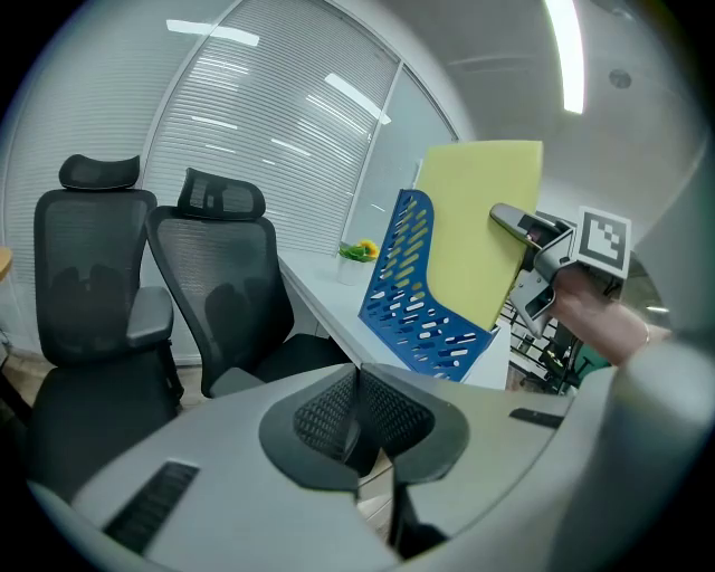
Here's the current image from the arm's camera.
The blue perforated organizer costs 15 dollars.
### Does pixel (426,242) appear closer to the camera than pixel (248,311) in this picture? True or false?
True

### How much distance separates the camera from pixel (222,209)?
48.3 centimetres

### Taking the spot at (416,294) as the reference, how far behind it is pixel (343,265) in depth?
30.4 centimetres

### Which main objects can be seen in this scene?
Two black chairs, a blue perforated file holder, a yellow-green folder, a potted flower, window blinds, a gripper

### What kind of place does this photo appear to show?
An office

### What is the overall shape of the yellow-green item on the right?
Flat and rectangular

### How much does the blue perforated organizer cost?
The blue perforated organizer costs 15 dollars.

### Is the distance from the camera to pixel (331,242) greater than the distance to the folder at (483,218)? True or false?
True

